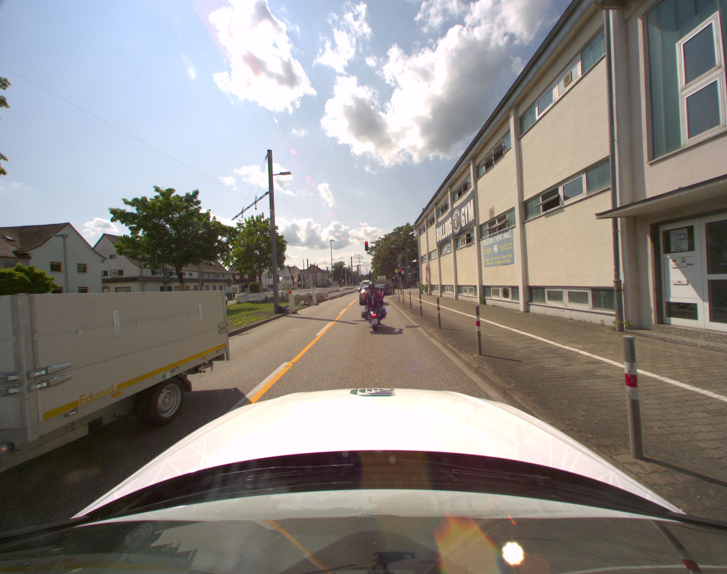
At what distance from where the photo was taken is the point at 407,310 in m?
14.2

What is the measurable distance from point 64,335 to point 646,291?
9.57m

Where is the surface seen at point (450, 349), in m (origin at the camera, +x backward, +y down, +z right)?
(-6.11, 1.43, 1.85)

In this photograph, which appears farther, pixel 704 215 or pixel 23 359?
pixel 704 215

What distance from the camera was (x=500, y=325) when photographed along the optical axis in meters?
8.14

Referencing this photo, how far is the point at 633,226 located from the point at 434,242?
62.3ft

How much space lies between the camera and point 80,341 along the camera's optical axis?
2.40 m

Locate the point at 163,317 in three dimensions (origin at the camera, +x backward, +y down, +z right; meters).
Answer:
(-3.12, 0.37, -2.35)

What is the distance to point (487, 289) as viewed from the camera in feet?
47.3

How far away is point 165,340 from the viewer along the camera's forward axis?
10.3ft

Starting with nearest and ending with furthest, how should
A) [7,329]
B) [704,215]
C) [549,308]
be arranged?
[7,329], [704,215], [549,308]

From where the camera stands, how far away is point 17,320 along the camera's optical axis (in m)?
2.47

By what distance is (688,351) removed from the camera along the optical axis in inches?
180

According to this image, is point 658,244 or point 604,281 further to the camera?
point 604,281

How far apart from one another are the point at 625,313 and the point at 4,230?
4937cm

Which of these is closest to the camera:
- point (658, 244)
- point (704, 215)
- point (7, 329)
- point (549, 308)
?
point (7, 329)

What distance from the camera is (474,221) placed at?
1495 cm

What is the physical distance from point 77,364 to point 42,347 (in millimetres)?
369

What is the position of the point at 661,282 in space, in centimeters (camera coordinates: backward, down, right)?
(-577, -5, 622)

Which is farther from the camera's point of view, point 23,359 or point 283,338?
point 283,338

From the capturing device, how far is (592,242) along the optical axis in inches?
288

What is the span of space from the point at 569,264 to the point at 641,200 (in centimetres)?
254

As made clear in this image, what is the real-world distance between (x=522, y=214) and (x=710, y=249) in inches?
203
